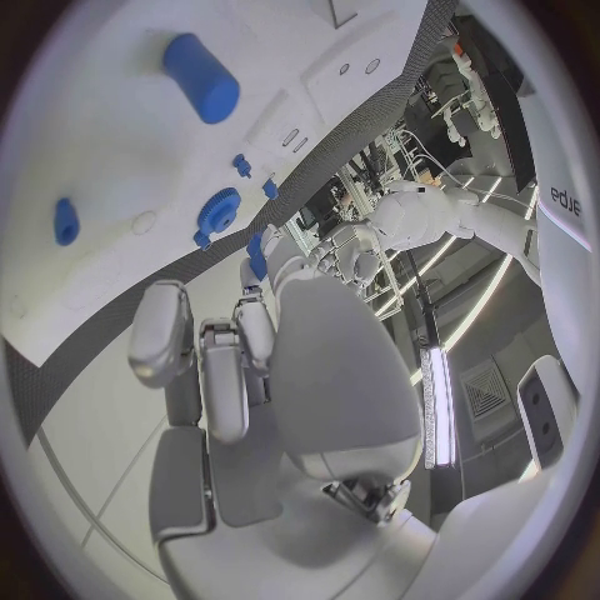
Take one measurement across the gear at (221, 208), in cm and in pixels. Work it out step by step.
Actual size ≈ 6.0 cm
Edge pixels: (203, 234), (235, 190)
Apparent size = sqrt((235 - 203)^2 + (234 - 190)^2) = 54 px
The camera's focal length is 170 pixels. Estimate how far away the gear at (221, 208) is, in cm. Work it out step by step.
Distance = focal length * actual size / apparent size = 170 * 6.0 / 54 = 18.9 cm
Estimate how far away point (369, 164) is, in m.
0.648
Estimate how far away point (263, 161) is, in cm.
18.1
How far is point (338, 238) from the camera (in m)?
0.269
